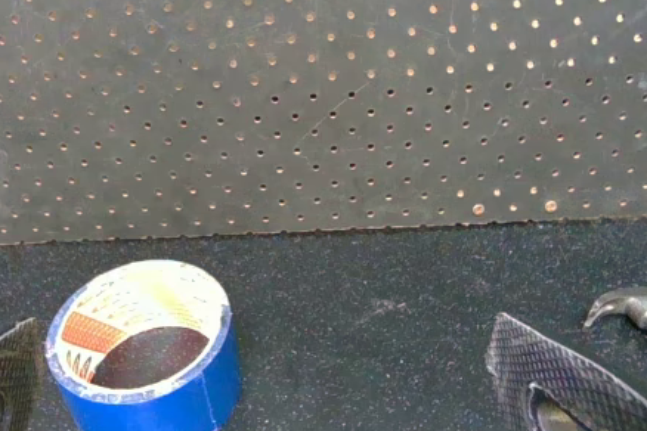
fingertip distance (the tape roll at (146, 344)) ... 228mm
